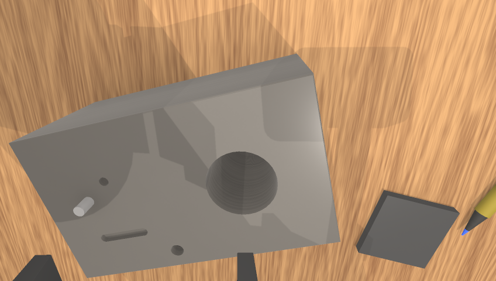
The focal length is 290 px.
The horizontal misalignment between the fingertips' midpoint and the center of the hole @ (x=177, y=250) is 0.033 metres.
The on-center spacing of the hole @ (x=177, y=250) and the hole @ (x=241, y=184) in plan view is 0.053 metres.
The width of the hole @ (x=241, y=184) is 0.033 metres.
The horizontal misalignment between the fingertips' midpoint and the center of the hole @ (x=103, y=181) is 0.038 metres.
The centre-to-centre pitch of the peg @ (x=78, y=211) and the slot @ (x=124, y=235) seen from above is 0.025 metres.
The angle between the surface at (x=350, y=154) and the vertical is 90°.
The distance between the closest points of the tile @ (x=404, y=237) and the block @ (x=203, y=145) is 0.051 metres.
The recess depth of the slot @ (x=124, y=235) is 0.003 metres.
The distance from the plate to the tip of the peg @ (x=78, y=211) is 0.008 metres.
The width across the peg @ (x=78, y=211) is 0.005 metres.
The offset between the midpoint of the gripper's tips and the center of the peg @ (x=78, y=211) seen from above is 0.047 metres.
